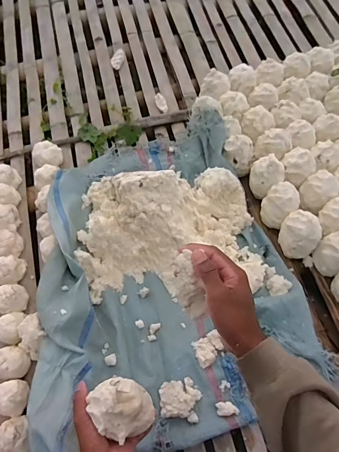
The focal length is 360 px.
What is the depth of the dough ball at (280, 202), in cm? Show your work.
Edges: (295, 187), (262, 221)
Physical span ≈ 11.7 cm
Apparent span = √((295 − 262)² + (221 − 187)²) = 47 px
Distance = focal length × physical span ÷ apparent span = 360 × 11.7 ÷ 47 = 89.6 cm
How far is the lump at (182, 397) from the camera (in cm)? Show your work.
Edges: (188, 376), (188, 422)
Physical span ≈ 9.0 cm
Apparent span = 422 − 376 = 46 px
Distance = focal length × physical span ÷ apparent span = 360 × 9.0 ÷ 46 = 70.4 cm
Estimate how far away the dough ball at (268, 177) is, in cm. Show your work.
Edges: (250, 190), (282, 163)
Physical span ≈ 10.7 cm
Apparent span = √((282 − 250)² + (190 − 163)²) = 42 px
Distance = focal length × physical span ÷ apparent span = 360 × 10.7 ÷ 42 = 91.7 cm
